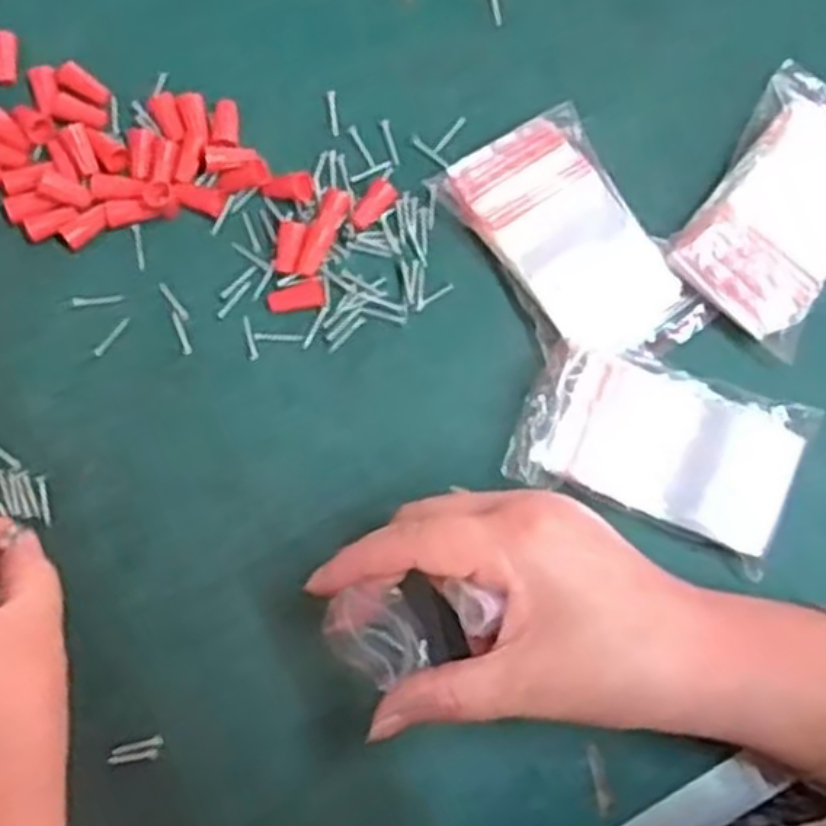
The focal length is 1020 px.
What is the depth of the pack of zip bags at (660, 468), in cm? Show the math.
Edges: (528, 396), (792, 488)
True size ≈ 11.1 cm
Size in pixels = √((792 - 528)² + (488 - 396)²) = 280 px
Distance = focal length · true size / size in pixels = 1020 · 11.1 / 280 = 40.4 cm
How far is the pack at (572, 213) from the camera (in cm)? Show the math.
Edges: (501, 135), (644, 350)
True size ≈ 10.8 cm
Size in pixels = √((644 - 501)² + (350 - 135)²) = 258 px
Distance = focal length · true size / size in pixels = 1020 · 10.8 / 258 = 42.7 cm
